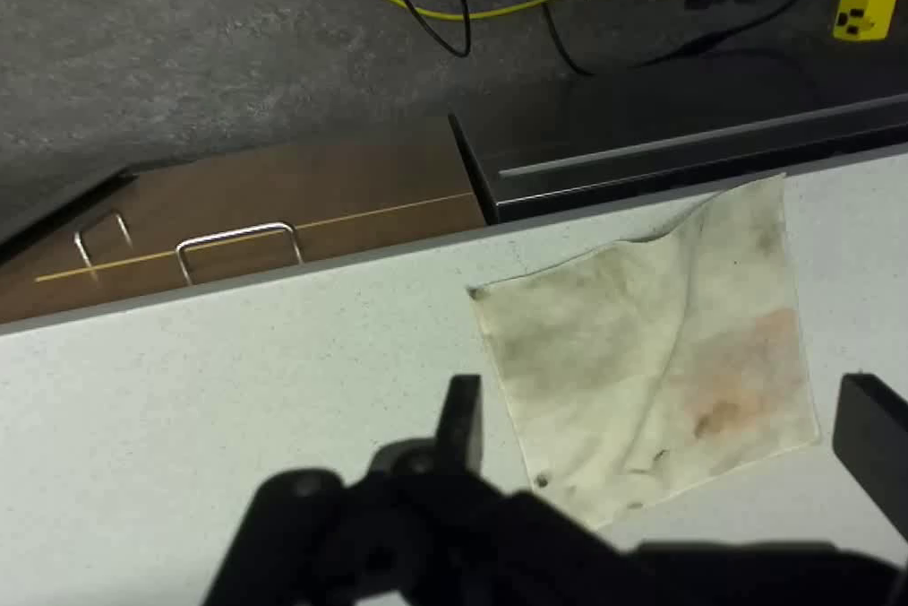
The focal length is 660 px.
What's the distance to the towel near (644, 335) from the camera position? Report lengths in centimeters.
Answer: 58.1 centimeters.
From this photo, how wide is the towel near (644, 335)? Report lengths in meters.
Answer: 0.274 meters.
